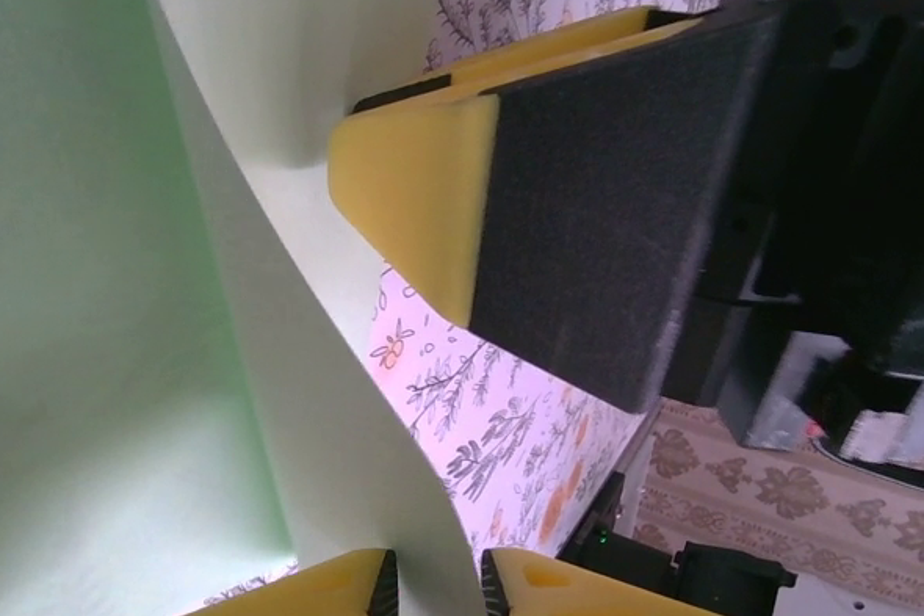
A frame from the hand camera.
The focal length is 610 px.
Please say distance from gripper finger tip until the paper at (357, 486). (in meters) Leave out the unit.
0.020
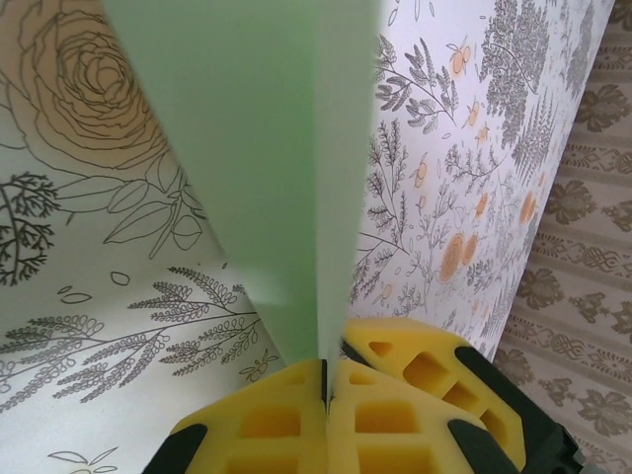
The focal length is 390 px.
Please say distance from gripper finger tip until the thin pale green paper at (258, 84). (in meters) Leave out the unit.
0.072
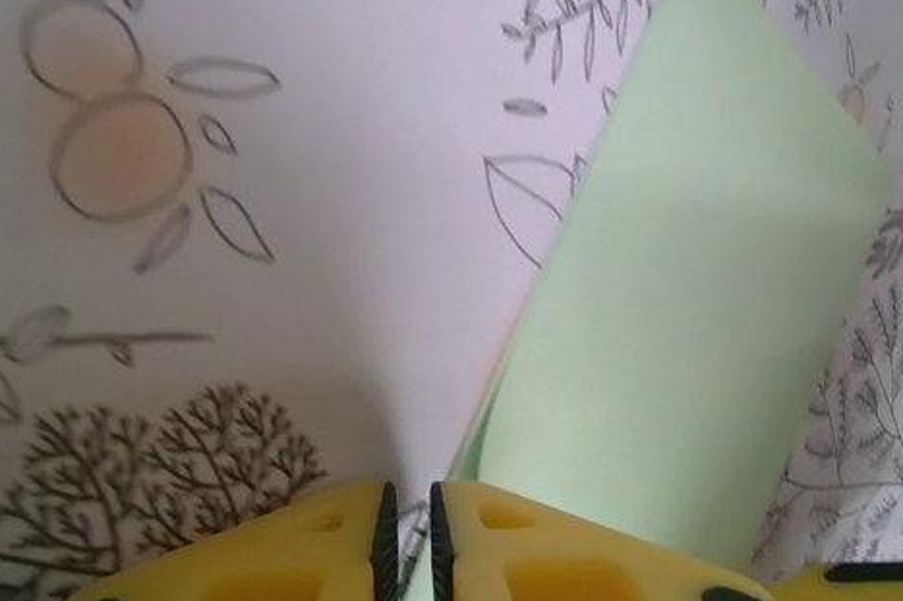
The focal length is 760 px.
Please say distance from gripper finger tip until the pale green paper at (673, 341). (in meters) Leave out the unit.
0.061
